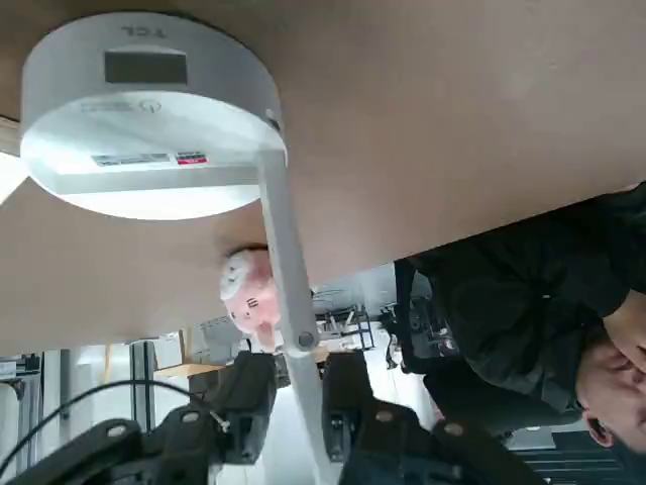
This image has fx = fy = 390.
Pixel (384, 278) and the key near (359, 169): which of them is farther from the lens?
key not visible
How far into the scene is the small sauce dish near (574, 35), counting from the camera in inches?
no small sauce dish in view
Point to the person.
(525, 303)
